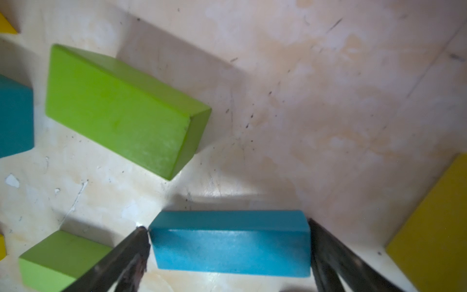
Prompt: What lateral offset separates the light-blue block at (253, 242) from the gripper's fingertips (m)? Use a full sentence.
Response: The side-to-side move that centers the gripper on the light-blue block at (253, 242) is 0.013 metres to the right.

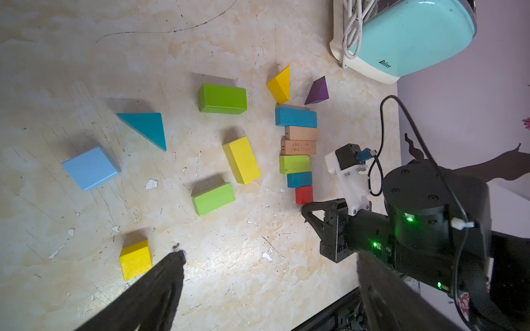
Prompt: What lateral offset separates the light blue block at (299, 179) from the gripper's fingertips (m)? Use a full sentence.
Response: The side-to-side move that centers the gripper on the light blue block at (299, 179) is 0.059 metres to the right.

